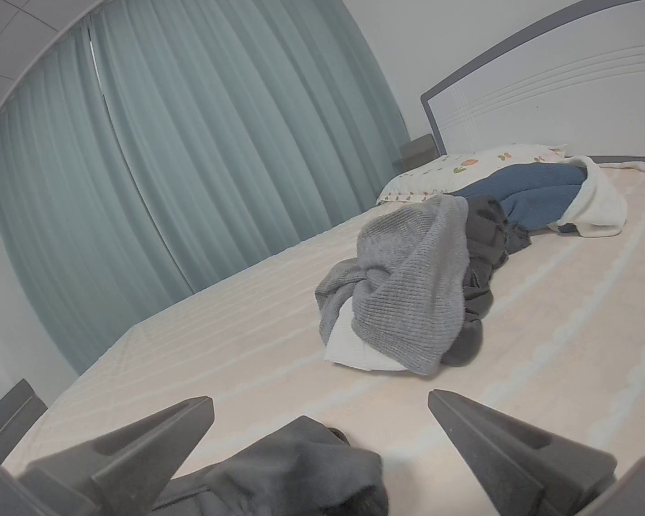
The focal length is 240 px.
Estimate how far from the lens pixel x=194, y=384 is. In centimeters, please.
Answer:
The depth is 30.2 centimeters.
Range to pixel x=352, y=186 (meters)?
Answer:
About 1.456 meters.
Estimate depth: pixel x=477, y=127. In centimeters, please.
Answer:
Roughly 83.4 centimeters.
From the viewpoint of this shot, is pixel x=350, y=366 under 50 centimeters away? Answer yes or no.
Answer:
yes
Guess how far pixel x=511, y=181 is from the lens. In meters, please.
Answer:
About 0.292 meters from the camera.
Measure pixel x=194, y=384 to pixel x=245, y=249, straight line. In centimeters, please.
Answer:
Best guess: 115.8 centimeters.
